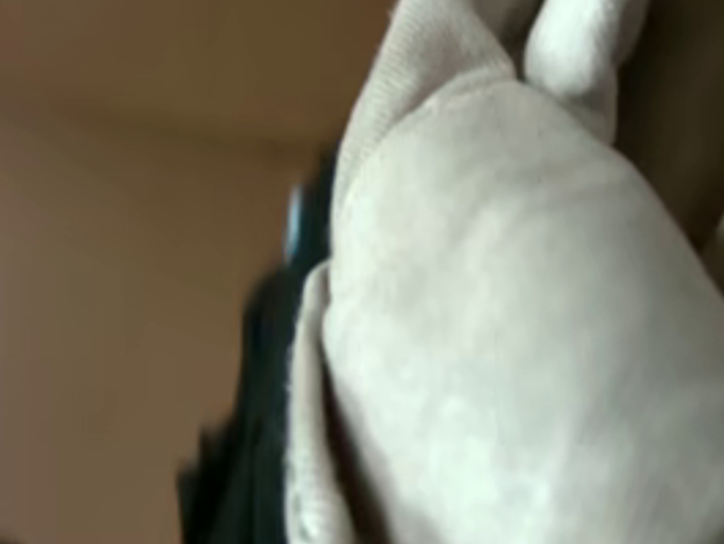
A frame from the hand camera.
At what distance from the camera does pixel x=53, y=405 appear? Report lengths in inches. 40.7 in.
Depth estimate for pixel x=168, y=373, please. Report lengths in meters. 1.067 m.
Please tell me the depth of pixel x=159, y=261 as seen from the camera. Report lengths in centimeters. 108.5 cm.
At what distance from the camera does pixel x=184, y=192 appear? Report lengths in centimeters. 110.7 cm.
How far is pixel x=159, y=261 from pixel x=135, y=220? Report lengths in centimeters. 5.6 cm.
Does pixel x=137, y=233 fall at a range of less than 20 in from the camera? Nope.
